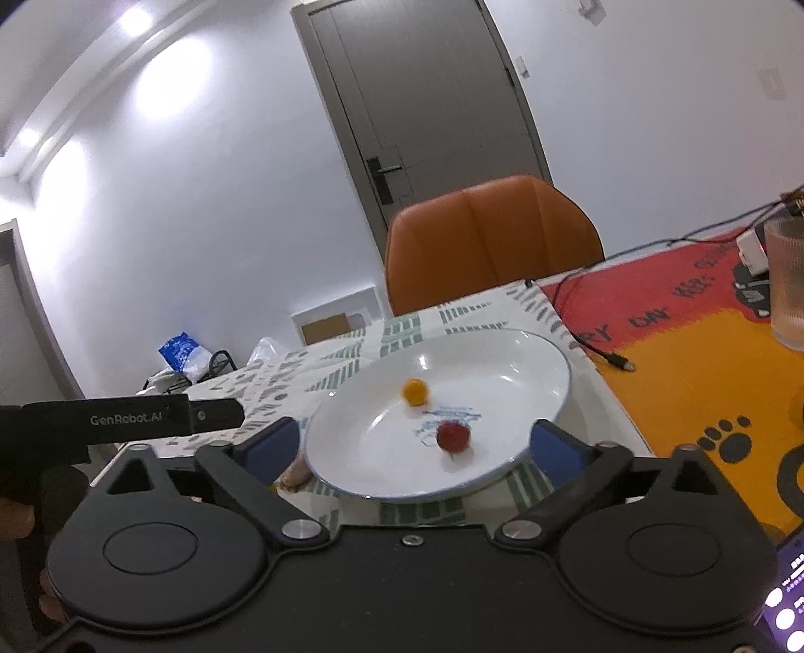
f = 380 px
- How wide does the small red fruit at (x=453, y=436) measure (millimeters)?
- The small red fruit at (x=453, y=436): about 24 mm.
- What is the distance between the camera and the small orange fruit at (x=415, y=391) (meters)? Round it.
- Close to 0.32 m.
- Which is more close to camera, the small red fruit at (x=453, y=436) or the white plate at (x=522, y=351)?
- The closer one is the small red fruit.
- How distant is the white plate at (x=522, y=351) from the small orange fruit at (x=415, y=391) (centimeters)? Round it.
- Looks like 10 cm.
